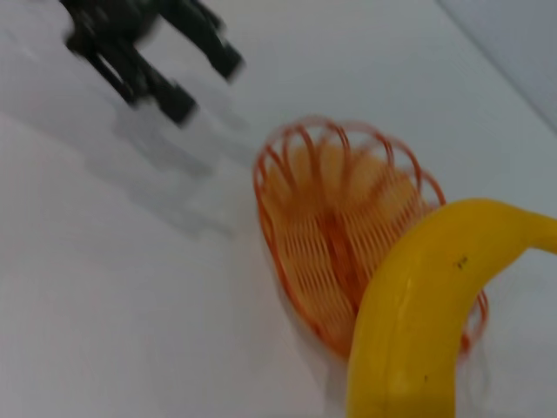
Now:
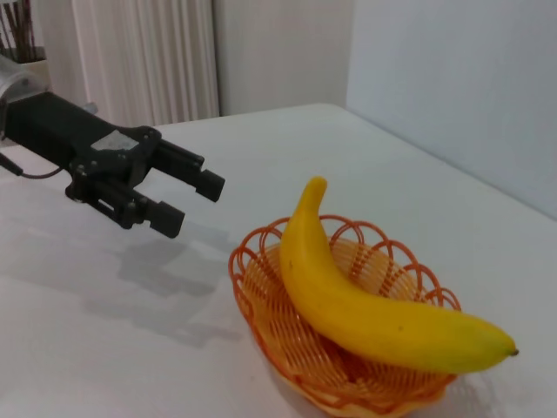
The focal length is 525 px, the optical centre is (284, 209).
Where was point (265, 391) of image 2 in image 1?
[271, 307]
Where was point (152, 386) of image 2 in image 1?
[162, 282]
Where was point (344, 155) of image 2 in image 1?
[380, 25]
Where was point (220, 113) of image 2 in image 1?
out of view
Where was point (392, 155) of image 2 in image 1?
[432, 37]
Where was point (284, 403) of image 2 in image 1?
[288, 324]
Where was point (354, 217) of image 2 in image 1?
[380, 115]
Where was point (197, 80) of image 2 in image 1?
out of view
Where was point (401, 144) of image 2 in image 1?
[444, 24]
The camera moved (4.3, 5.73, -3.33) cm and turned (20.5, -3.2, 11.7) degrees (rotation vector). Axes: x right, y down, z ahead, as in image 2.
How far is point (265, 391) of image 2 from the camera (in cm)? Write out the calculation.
In image 1: (271, 307)
Lens distortion: small
Corrected for the turn = (271, 307) rotated by (-20.5, 3.2, -11.7) degrees = (345, 522)
Parallax in y = 522 − 391 = 131 px
Pixels from centre = 522 − 209 = 313 px
Depth = (focal length × move down − pixels from centre × move ahead) ÷ parallax = (525 × 5.73 − 313 × (-3.33)) ÷ 131 = (3008.25 − (-1042.29)) ÷ 131 = 4050.54 ÷ 131 = 30.9 cm
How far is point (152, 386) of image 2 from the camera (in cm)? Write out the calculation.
In image 1: (162, 282)
Lens distortion: small
Corrected for the turn = (162, 282) rotated by (-20.5, 3.2, -11.7) degrees = (219, 514)
Parallax in y = 514 − 386 = 128 px
Pixels from centre = 514 − 209 = 305 px
Depth = (focal length × move down − pixels from centre × move ahead) ÷ parallax = (525 × 5.73 − 305 × (-3.33)) ÷ 128 = (3008.25 − (-1015.65)) ÷ 128 = 4023.9 ÷ 128 = 31.4 cm
